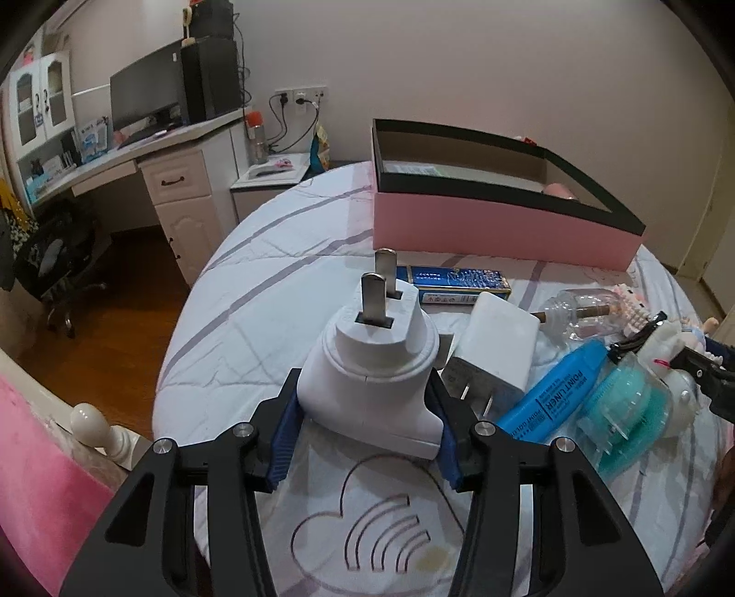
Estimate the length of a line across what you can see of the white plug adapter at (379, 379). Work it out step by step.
True size ≈ 5.8 cm
Endpoints: (359, 440), (411, 285)
Size in pixels = √((411 − 359)² + (440 − 285)²) = 163 px
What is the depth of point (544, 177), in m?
0.336
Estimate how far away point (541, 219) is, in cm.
17.4
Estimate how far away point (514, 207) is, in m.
0.170
